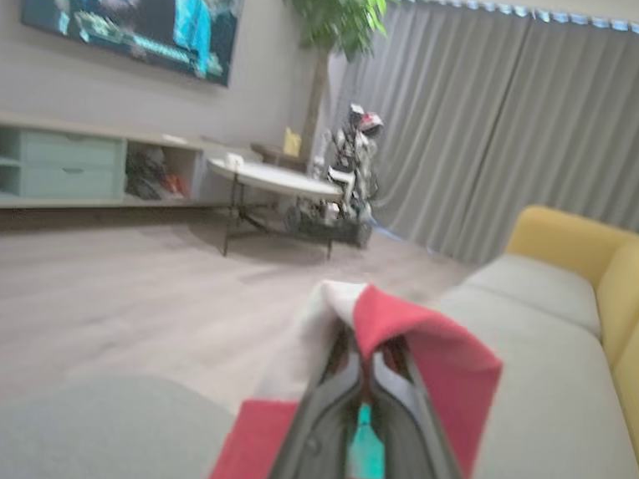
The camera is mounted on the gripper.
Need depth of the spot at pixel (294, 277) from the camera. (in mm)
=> 2253 mm.
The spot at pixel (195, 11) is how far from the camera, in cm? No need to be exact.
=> 261 cm.
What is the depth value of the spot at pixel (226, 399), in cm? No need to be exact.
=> 114 cm.
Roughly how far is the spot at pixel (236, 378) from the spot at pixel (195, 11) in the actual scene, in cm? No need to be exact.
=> 226 cm.
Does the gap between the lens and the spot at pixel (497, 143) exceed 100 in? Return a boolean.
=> True
